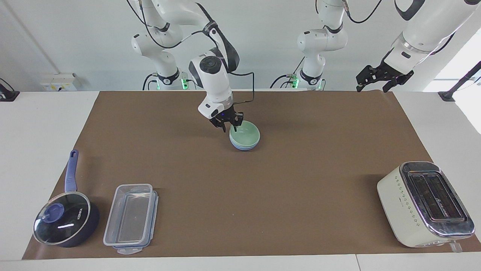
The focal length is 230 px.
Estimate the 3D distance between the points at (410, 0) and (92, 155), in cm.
119.8
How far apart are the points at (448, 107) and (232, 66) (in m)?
1.207
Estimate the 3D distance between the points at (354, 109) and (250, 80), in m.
1.021
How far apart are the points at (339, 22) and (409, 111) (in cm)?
59.7
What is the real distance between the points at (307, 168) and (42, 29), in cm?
190.5
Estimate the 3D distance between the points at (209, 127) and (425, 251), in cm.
95.8
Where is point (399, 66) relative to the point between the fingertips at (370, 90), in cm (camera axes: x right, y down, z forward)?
-4.3, -1.9, -20.0
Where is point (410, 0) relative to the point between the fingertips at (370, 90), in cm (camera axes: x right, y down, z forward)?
-3.7, -16.2, -22.7
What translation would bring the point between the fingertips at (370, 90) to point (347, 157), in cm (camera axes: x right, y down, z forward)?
4.3, 24.6, 25.8
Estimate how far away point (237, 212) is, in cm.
87.3
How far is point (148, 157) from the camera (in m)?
0.999
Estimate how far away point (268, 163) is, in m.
0.995
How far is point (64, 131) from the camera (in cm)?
107.2
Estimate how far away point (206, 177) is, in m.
0.952
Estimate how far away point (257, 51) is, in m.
1.772
